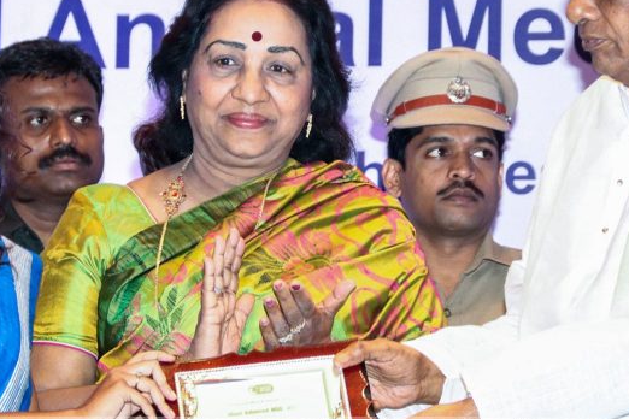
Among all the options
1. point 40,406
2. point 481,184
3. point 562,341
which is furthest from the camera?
point 481,184

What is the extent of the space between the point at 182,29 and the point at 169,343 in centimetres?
88

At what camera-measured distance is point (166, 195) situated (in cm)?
348

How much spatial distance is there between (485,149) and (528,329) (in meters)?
1.80

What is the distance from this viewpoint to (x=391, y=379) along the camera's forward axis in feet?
10.3

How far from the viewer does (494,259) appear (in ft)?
15.2

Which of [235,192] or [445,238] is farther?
[445,238]

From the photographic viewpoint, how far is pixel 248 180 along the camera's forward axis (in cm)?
354

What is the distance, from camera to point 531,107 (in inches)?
193

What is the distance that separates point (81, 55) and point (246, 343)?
204 centimetres

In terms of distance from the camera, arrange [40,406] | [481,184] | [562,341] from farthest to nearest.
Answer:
[481,184], [40,406], [562,341]

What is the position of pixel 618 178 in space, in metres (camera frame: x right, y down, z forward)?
(0.65, -0.07, 2.88)

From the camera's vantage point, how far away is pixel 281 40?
11.4 feet

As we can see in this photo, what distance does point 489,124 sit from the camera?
4.67m

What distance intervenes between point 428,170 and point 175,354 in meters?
1.74

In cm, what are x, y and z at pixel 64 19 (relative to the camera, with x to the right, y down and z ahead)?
(-96, -73, 511)

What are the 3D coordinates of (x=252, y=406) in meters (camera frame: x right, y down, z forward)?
(-0.13, 0.40, 2.73)

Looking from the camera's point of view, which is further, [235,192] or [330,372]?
[235,192]

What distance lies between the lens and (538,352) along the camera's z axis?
8.41 feet

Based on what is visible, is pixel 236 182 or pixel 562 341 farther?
pixel 236 182

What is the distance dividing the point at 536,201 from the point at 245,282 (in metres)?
0.73

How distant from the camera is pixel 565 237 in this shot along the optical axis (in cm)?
293

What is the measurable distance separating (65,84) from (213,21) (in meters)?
1.46
